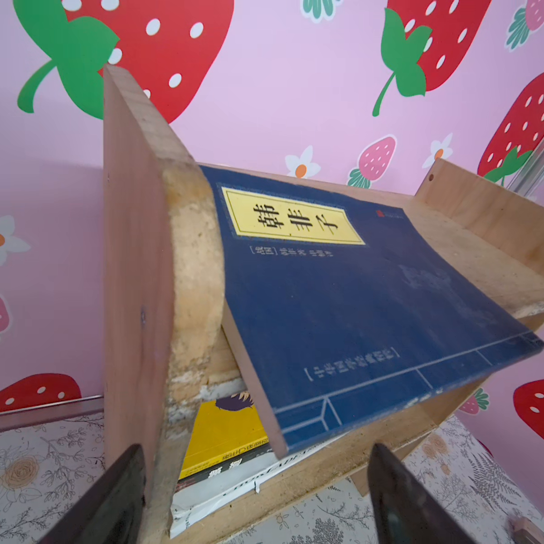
1. With only the camera's flash lighting them and equally reflective surfaces, which should I tell someone will look dimmer, the yellow book near (227, 429) or the blue book near (360, 327)?
The yellow book.
2. Would pushing the blue book near (360, 327) toward the gripper mean moving it rightward in the camera's view?
No.
3. If the photo were flipped upside down, which of the yellow book near (227, 429) or the blue book near (360, 327) would end up nearer the bottom edge?
The blue book.
4. If the wrist camera were rolled a half turn about its viewing axis before the shot, which side of the yellow book near (227, 429) would the blue book near (360, 327) appear on, right or left?
Left.
5. Suppose both were swapped for identical balls at the same spots. Which ball would appear larger, the yellow book near (227, 429) or the blue book near (360, 327)?
The blue book.
